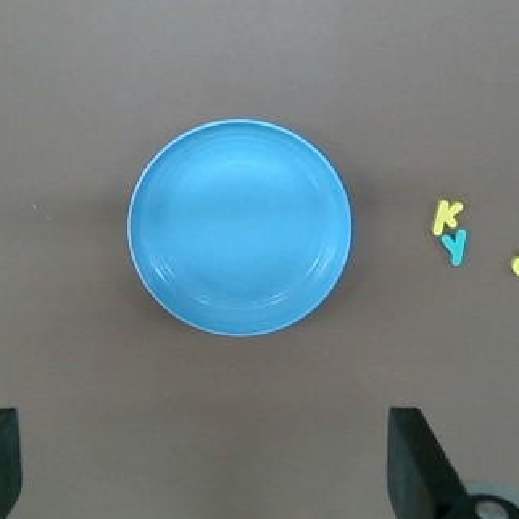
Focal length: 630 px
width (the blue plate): 0.197m
